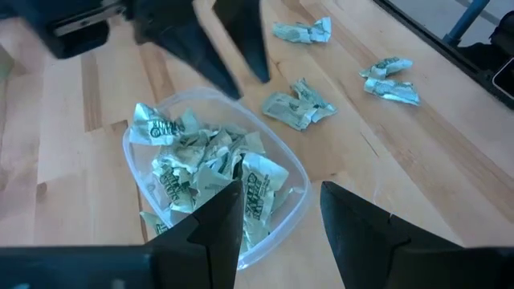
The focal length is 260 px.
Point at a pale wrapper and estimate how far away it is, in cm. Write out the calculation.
Position in the image: (395, 91)
Edges: (365, 84), (417, 95)
Size in pixels = √((417 − 365)² + (95 − 84)²) = 53 px
Actual size ≈ 5.1 cm
Distance from the camera = focal length × actual size ÷ size in pixels = 260 × 5.1 ÷ 53 = 25.0 cm
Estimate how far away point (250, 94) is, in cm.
28.4
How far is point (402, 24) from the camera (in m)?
0.340
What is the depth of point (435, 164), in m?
0.228
